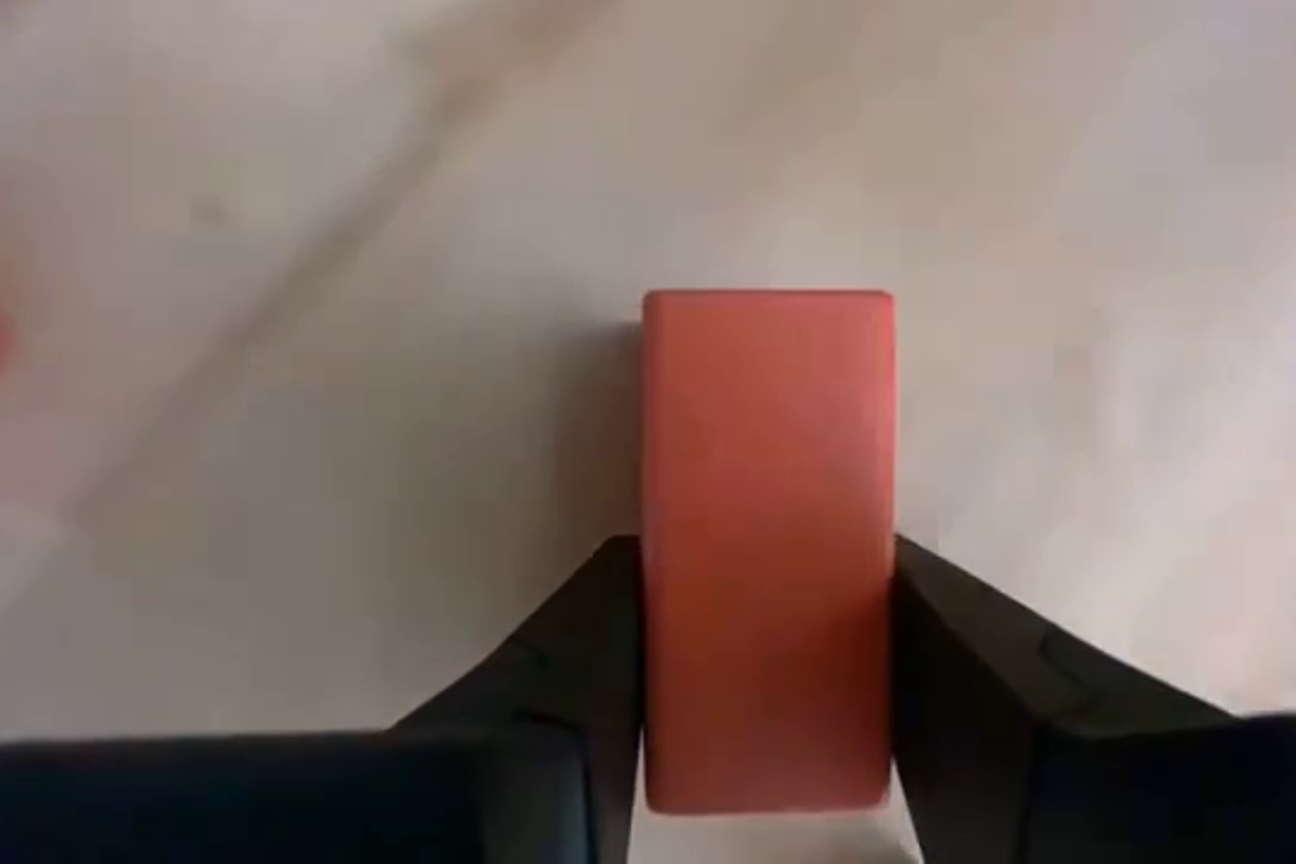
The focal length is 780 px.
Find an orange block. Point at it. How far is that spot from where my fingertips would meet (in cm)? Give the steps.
Where the fingertips would meet: pixel (749, 570), depth ≈ 10.9 cm
Orange block: pixel (769, 361), depth ≈ 8.4 cm
Ahead = object depth − fingertip depth = 8.4 − 10.9 = -2.5 cm
Right of the fingertips ≈ 0.0 cm
Down from the fingertips ≈ -2.7 cm
Straight-line distance = √(ahead² + right² + down²) = √((-2.5)² + 0.0² + (-2.7)²) = 3.7 cm
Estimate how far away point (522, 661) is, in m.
0.071
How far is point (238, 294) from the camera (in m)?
0.100
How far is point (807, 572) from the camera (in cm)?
8.5
